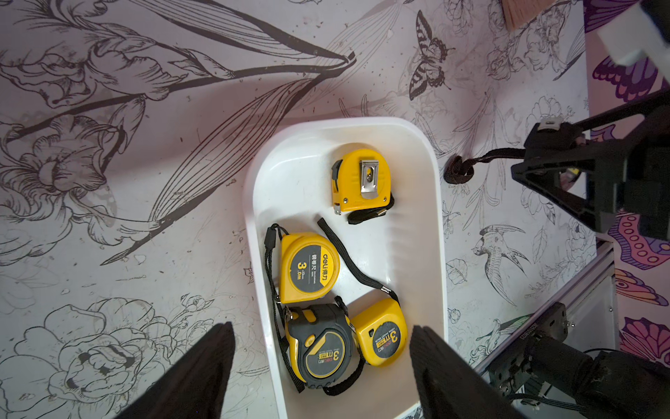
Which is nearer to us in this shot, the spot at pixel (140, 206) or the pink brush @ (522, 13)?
spot at pixel (140, 206)

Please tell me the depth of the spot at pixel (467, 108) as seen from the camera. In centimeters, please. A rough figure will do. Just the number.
30

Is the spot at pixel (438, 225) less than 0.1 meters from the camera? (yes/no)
no

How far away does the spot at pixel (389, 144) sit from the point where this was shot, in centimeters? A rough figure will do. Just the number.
22

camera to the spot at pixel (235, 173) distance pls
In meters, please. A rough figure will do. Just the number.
0.20

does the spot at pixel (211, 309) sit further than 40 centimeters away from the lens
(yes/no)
no

